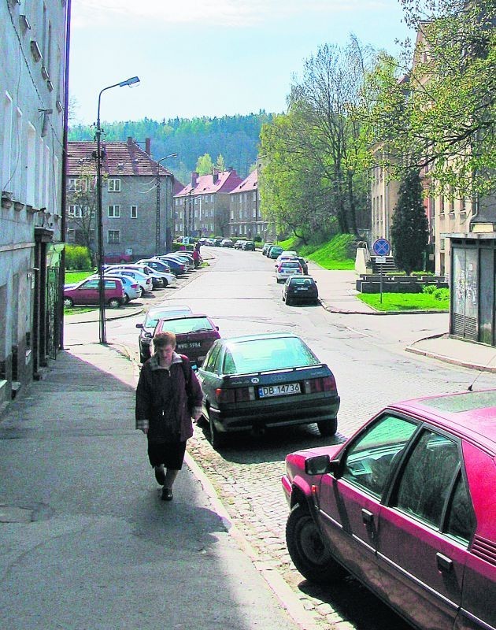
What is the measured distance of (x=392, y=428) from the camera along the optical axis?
16.2 feet

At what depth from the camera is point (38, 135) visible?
18.4 meters

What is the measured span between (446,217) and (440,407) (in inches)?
1708

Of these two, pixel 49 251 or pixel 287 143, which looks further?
pixel 287 143

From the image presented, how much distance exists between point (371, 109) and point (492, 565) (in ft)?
90.6

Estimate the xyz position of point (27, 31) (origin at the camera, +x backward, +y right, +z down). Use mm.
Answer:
(-15812, -4254, -5472)

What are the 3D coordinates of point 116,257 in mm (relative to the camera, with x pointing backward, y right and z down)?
(-78562, -12591, -5483)

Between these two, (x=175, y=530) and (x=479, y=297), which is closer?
(x=175, y=530)

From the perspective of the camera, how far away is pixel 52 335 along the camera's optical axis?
22812 mm

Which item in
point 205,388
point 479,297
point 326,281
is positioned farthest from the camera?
point 326,281

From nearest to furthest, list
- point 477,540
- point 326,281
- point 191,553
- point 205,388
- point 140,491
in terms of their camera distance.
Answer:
point 477,540
point 191,553
point 140,491
point 205,388
point 326,281

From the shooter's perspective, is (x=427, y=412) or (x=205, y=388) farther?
(x=205, y=388)

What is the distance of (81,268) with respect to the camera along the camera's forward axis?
6600 centimetres

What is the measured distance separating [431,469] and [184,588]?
7.01ft

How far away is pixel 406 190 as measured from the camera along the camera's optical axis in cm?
5297

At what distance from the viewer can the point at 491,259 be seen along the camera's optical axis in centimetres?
2278

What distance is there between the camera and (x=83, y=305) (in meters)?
42.8

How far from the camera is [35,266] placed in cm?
1825

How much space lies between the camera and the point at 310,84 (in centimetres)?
6844

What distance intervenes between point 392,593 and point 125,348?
22.3 metres

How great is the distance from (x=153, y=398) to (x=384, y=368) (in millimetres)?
12183

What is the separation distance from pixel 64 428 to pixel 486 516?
9.62 metres

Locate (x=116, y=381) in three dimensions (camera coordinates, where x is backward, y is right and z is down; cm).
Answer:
(-1856, -299, 151)
